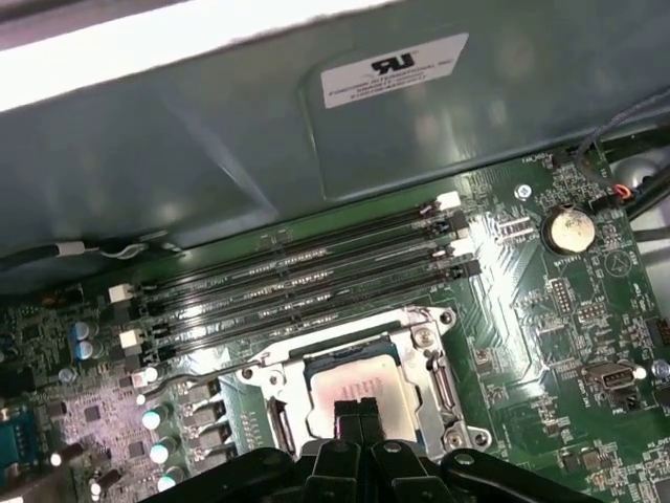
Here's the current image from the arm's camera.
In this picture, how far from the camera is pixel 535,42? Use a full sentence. The range from the camera to pixel 535,42 is 9.0 cm.
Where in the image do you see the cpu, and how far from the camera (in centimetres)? 361,389, 18.1 cm
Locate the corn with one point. I can't see the corn here.
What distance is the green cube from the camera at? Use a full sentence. This photo doesn't show any green cube.
